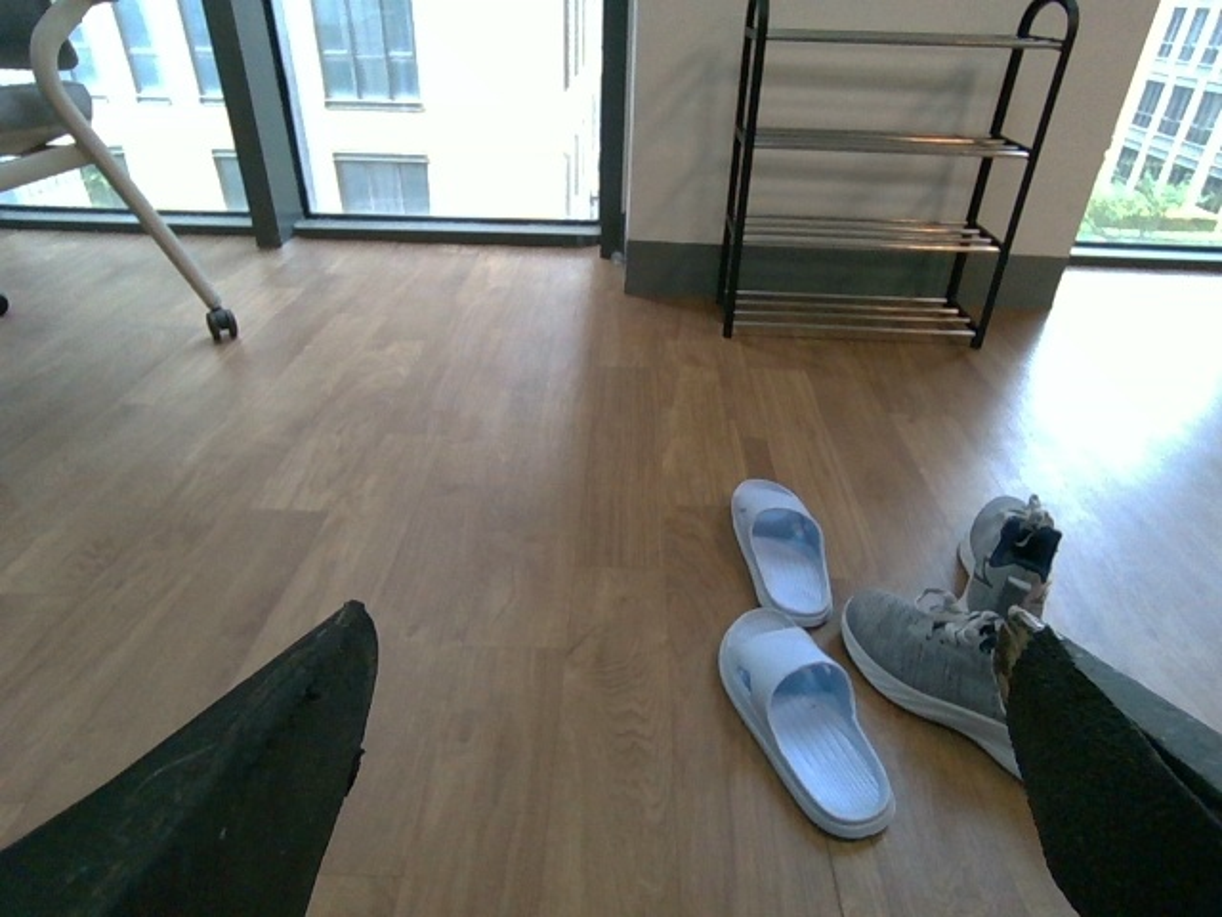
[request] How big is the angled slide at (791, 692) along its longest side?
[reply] 0.222m
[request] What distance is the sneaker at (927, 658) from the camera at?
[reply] 0.704m
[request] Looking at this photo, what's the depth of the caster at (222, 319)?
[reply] 1.453m
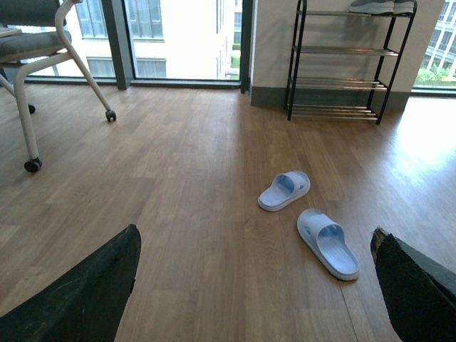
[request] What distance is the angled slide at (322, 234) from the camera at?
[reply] 0.739m
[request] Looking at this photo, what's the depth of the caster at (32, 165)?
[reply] 1.062m
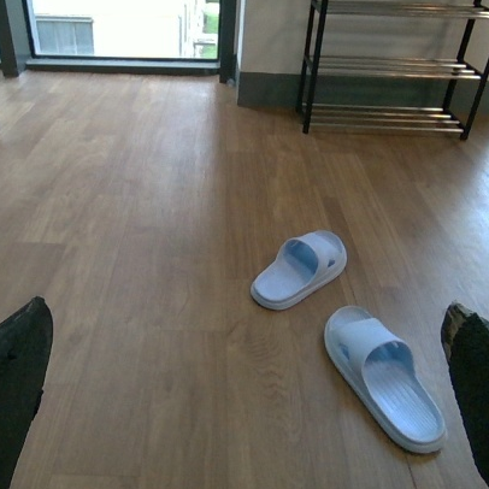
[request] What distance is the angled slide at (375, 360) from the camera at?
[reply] 0.668m
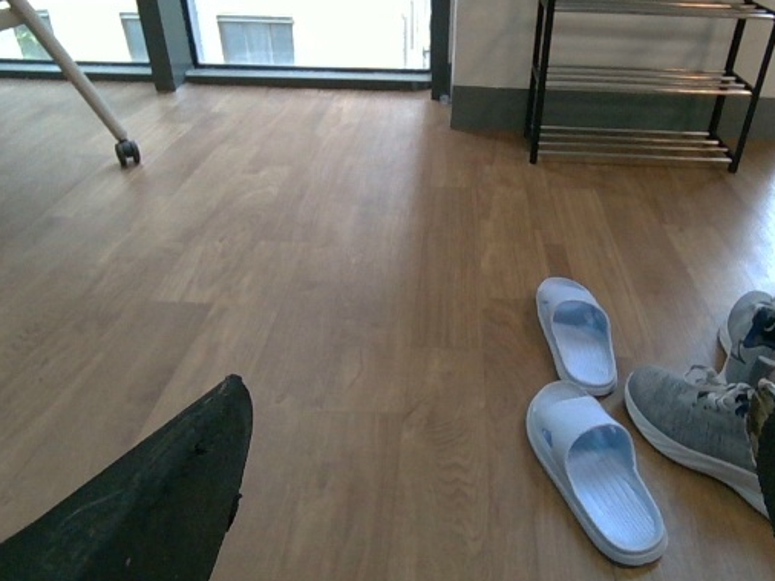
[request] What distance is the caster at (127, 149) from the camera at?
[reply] 1.391m
